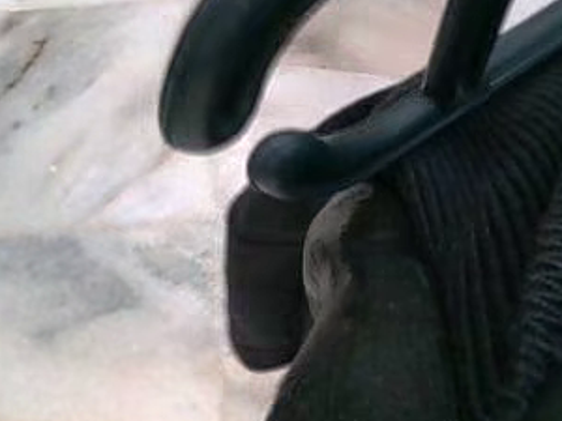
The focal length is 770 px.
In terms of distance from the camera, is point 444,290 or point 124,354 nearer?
point 444,290

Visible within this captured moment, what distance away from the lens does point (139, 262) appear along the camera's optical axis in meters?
0.877

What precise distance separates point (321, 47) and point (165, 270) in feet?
1.137

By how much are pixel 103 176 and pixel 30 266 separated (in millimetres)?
130

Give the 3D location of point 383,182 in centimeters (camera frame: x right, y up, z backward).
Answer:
(1.2, 0.3, -8.9)

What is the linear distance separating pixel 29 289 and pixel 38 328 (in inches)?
1.89

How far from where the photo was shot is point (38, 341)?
850 mm

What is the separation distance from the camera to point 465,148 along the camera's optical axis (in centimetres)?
8.5

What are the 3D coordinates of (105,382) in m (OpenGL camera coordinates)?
(-0.181, -0.180, -0.825)

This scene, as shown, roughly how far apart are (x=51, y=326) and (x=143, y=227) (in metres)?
0.144

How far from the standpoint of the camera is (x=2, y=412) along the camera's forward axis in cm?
82.3

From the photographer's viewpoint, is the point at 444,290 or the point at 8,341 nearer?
the point at 444,290

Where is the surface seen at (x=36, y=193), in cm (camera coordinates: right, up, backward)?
(-28.1, 2.0, -92.2)

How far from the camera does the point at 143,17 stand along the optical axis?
101.7cm

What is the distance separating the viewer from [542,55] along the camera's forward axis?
0.092 meters

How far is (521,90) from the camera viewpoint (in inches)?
3.50

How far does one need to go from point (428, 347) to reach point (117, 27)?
101.1 cm

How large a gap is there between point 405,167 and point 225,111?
0.081 ft

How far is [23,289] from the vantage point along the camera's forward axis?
2.875 feet

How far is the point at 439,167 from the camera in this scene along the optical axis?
0.276 ft
